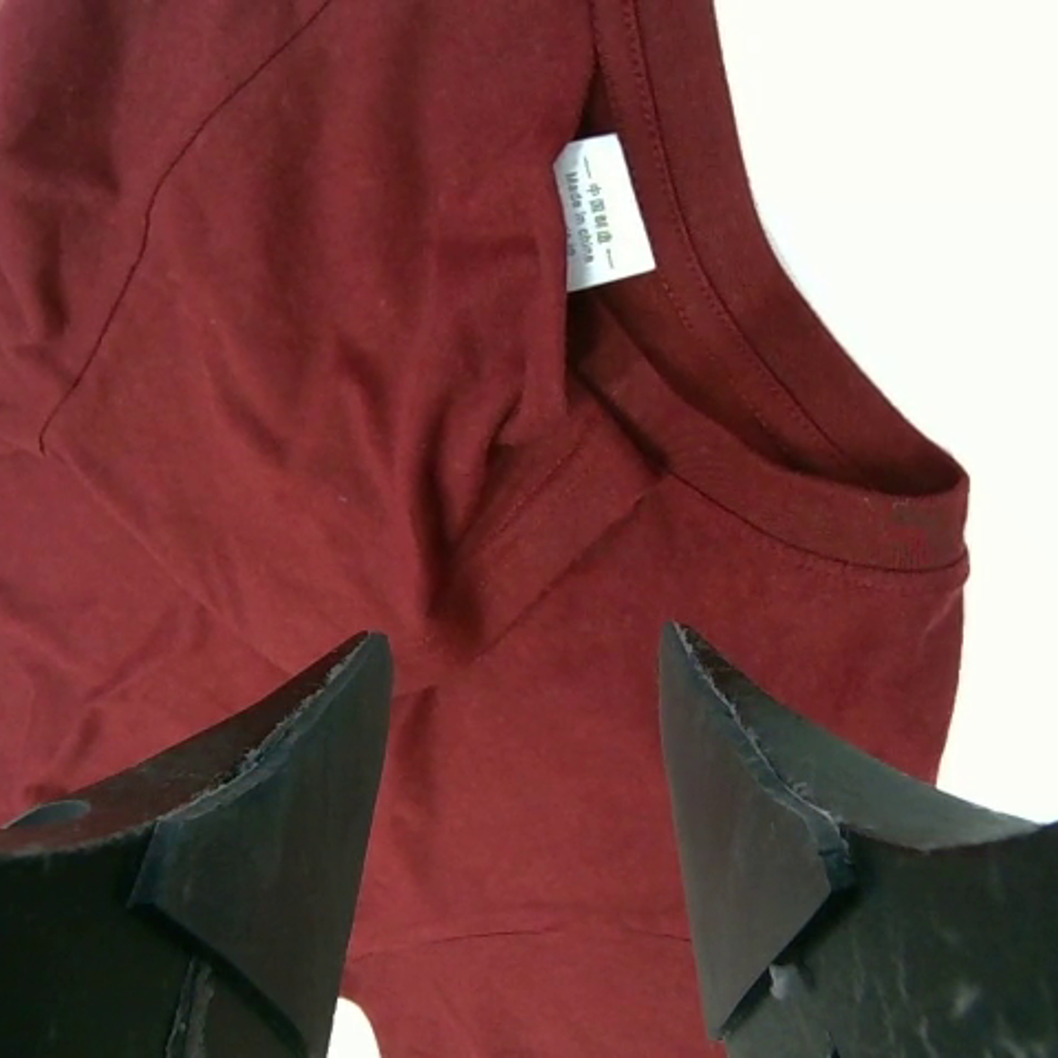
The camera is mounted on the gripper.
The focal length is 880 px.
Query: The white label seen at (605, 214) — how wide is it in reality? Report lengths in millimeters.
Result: 16 millimeters
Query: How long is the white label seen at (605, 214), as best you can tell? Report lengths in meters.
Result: 0.031 meters, roughly.
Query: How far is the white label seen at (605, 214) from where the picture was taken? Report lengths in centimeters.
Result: Close to 19.1 centimeters.
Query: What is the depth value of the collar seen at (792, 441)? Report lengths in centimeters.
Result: Estimated at 20.0 centimeters.
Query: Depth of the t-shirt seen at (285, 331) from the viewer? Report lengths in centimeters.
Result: Around 22.4 centimeters.
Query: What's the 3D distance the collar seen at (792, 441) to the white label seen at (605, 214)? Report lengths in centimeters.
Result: Estimated: 6.6 centimeters.
